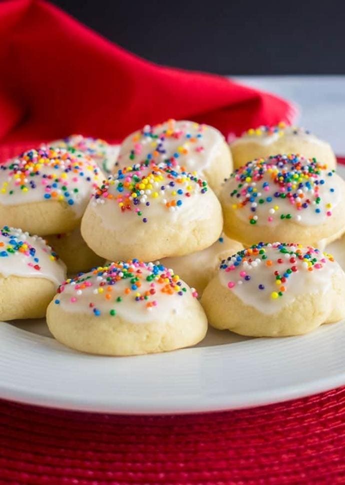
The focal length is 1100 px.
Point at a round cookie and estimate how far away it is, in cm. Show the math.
Location: (126, 310)
Endpoints: (48, 310), (203, 312)
Size in pixels = √((203 - 48)² + (312 - 310)²) = 155 px
Physical size ≈ 5.0 cm
Distance = focal length · physical size / size in pixels = 1100 · 5.0 / 155 = 35.5 cm
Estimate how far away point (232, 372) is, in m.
0.34
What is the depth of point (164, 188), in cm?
39.2
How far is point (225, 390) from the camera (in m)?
0.33
